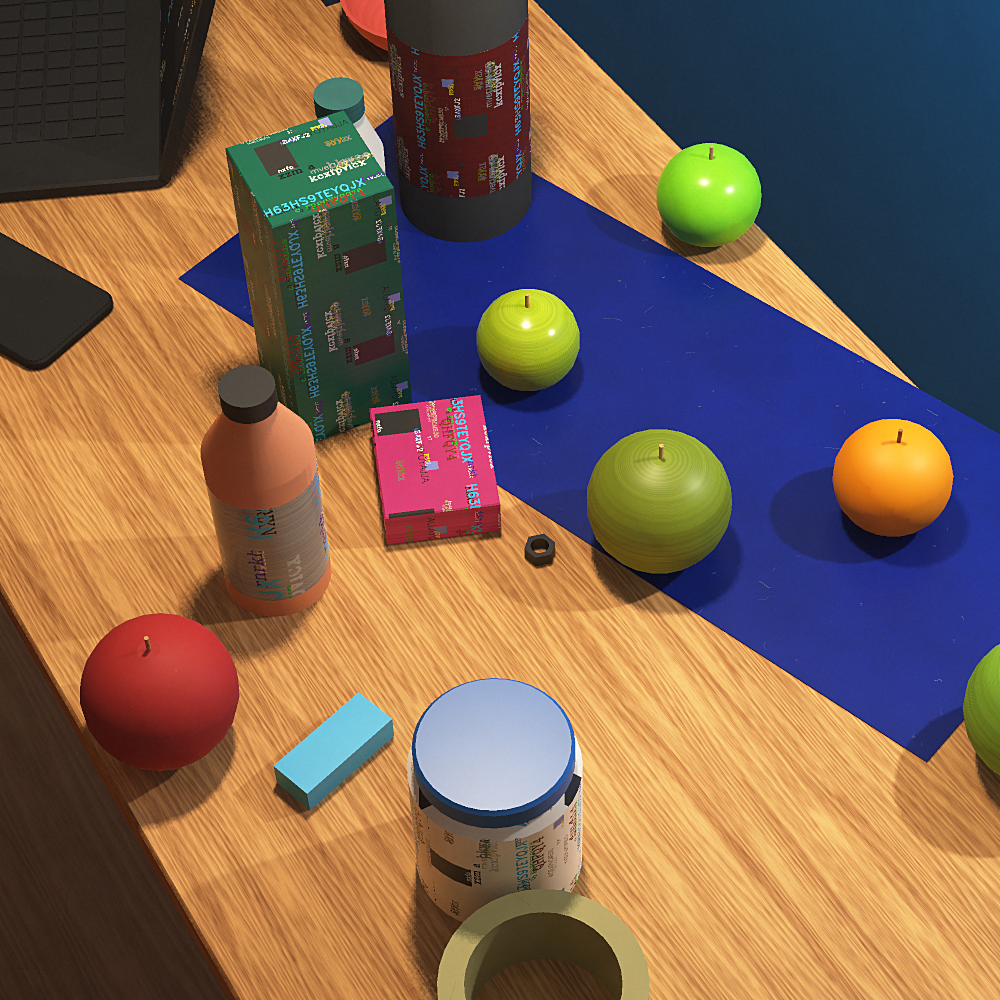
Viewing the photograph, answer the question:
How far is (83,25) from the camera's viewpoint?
158.4 centimetres

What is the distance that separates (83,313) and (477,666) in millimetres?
372

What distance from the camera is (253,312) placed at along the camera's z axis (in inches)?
52.66

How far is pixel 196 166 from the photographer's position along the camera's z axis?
4.936ft

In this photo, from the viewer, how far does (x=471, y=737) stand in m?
1.071

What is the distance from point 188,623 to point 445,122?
0.383 meters

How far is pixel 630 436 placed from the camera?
125.1 centimetres

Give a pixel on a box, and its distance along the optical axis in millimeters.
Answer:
[435, 470], 1292 millimeters

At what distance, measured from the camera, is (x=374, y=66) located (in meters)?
1.567

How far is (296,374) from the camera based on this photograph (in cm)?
129.1

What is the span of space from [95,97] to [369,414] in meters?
0.358

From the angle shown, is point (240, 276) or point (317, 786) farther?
point (240, 276)

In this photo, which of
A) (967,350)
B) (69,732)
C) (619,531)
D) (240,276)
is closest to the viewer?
(619,531)

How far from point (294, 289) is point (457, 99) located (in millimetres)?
194

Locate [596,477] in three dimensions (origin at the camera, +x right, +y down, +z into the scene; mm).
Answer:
(54, -13, 1242)

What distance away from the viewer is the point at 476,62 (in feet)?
4.381

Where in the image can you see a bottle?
(265,498)

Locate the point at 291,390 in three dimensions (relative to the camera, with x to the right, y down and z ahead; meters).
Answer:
(-0.124, -0.065, 1.311)

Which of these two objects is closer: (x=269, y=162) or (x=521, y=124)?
(x=269, y=162)
